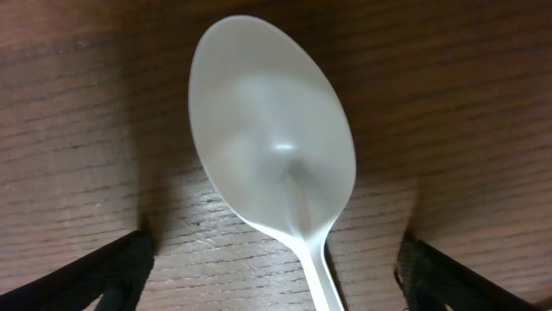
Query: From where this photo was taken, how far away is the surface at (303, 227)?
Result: About 0.087 meters.
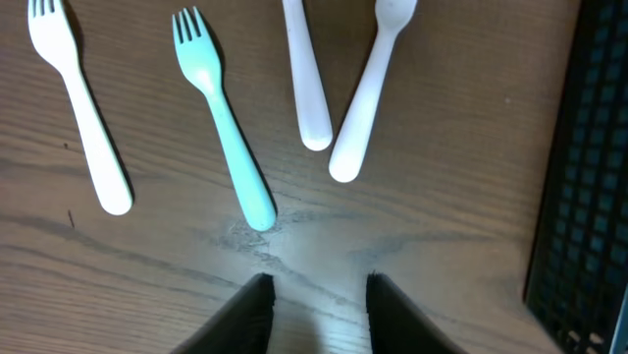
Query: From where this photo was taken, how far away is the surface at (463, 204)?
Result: About 0.236 meters.
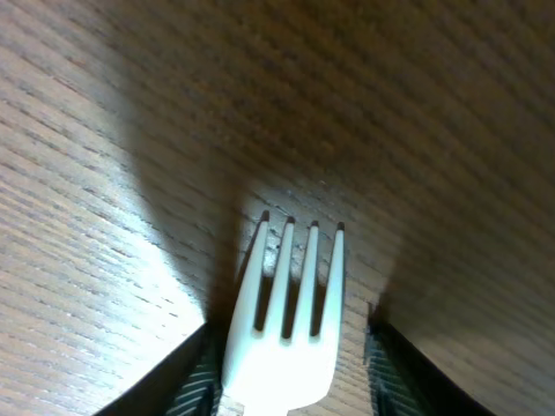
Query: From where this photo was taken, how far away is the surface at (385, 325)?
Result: About 0.087 meters.
